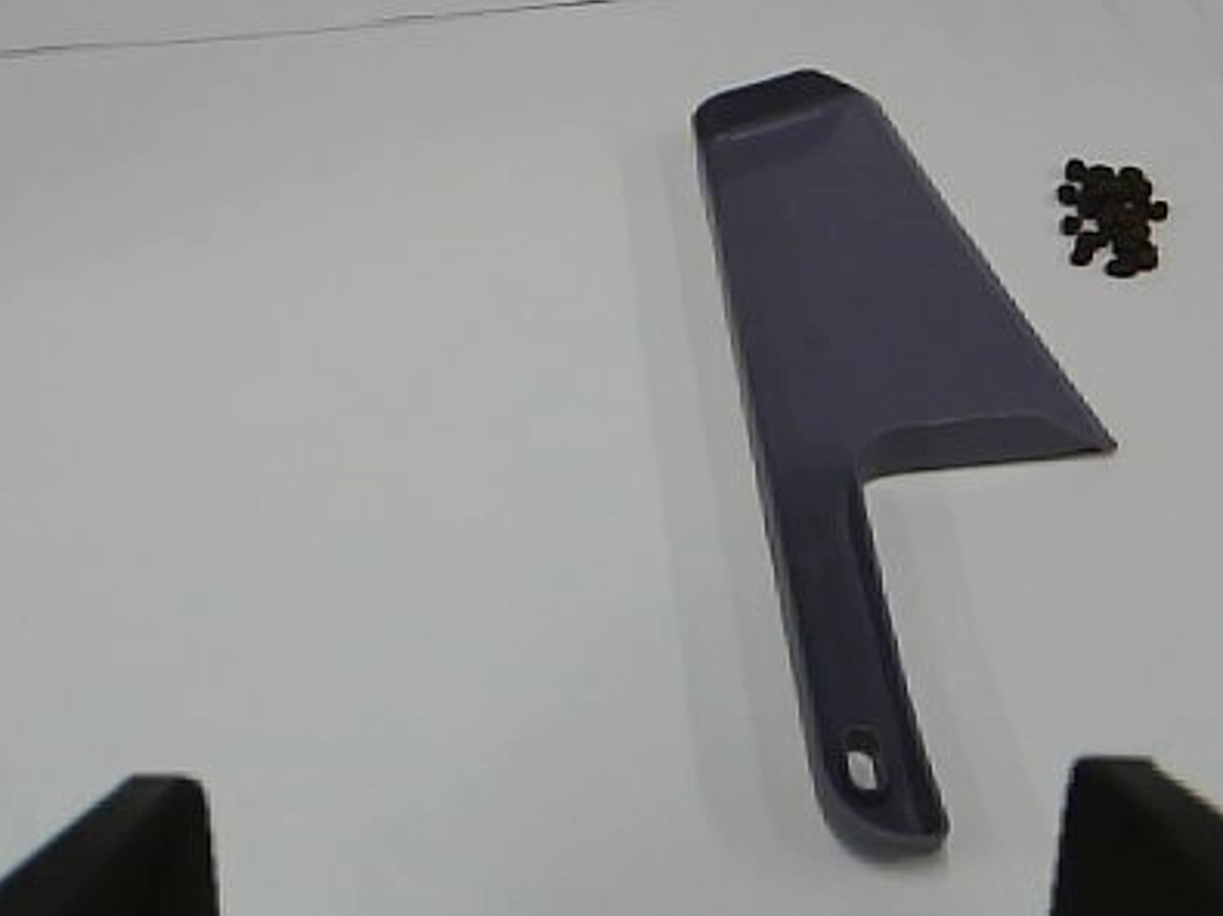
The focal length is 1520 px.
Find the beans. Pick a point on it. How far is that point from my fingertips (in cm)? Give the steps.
Where the fingertips would meet: at (625, 875), depth ≈ 12.1 cm
Beans: at (1116, 215), depth ≈ 55.6 cm
Forward = object depth − fingertip depth = 55.6 − 12.1 = 43.5 cm
Right of the fingertips ≈ 17.8 cm
Down from the fingertips ≈ -12.6 cm
Straight-line distance = √(forward² + right² + down²) = √(43.5² + 17.8² + (-12.6)²) = 48.7 cm
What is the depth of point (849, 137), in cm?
59.3
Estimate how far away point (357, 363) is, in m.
0.53
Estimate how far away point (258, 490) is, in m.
0.49
